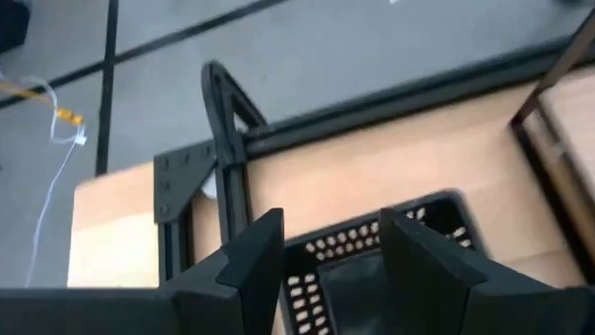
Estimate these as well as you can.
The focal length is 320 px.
Which is nearer to us in this shot, pixel column 581, row 222 or pixel column 347, row 134? -> Pixel column 581, row 222
Find out if pixel column 518, row 163 is farther than 45 centimetres from the camera
True or false? -> False
Next, the distance between pixel column 409, row 52 and pixel column 581, row 222. Answer in centimeters. -> About 121.9 centimetres
Say whether pixel column 551, row 206 is located less than 50 centimetres from the camera that shot this. True or false? -> True
